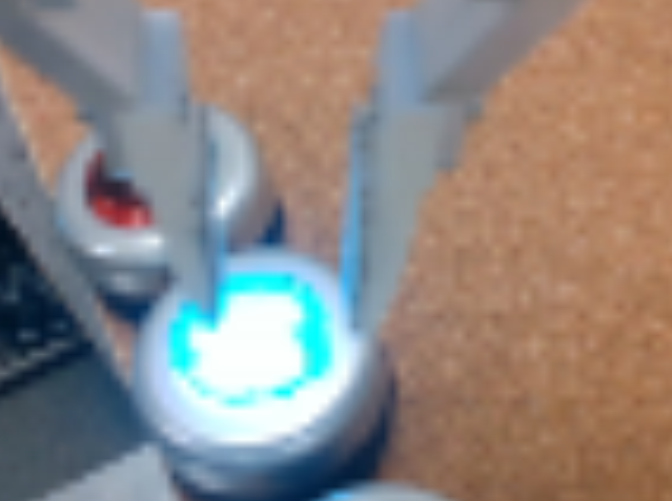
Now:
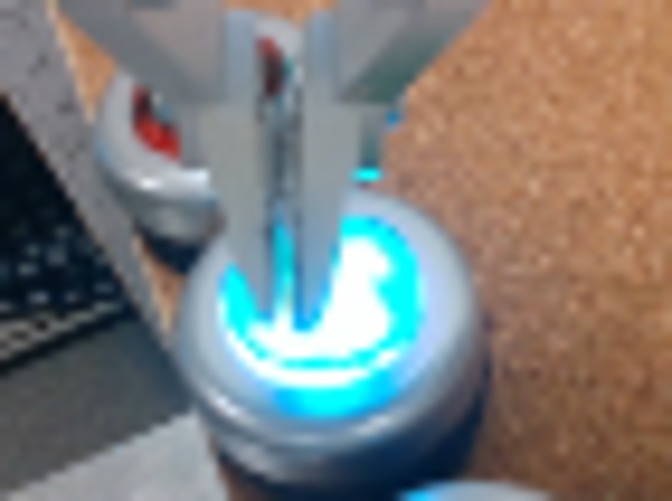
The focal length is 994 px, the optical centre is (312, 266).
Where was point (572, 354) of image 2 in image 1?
[460, 377]
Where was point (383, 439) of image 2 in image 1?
[305, 454]
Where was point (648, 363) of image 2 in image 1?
[520, 383]
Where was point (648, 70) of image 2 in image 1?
[520, 135]
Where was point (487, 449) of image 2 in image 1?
[393, 459]
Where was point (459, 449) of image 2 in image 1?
[370, 460]
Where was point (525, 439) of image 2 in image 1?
[423, 449]
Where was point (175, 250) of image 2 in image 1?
[128, 306]
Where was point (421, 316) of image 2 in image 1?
[331, 353]
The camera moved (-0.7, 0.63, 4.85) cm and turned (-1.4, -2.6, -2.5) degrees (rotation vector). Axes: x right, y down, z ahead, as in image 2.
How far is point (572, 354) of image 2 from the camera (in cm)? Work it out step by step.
Same point in image 1: (460, 377)
Lens distortion: small
Without the rotation = (460, 377) rotated by (1.4, 2.6, 2.5) degrees = (502, 361)
Disparity in x = 502 - 572 = -70 px
Pixels from centre = 502 - 312 = 190 px
Depth = (focal length * move right - pixels from centre * move ahead) / disparity = (994 * (-0.7) - 190 * 4.85) / (-70) = (-695.8 - 921.5) / (-70) = -1617.3 / (-70) = 23.1 cm
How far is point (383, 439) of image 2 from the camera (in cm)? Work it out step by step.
Same point in image 1: (305, 454)
Lens distortion: small
Without the rotation = (305, 454) rotated by (1.4, 2.6, 2.5) degrees = (342, 430)
Disparity in x = 342 - 383 = -41 px
Pixels from centre = 342 - 312 = 30 px
Depth = (focal length * move right - pixels from centre * move ahead) / disparity = (994 * (-0.7) - 30 * 4.85) / (-41) = (-695.8 - 145.5) / (-41) = -841.3 / (-41) = 20.5 cm
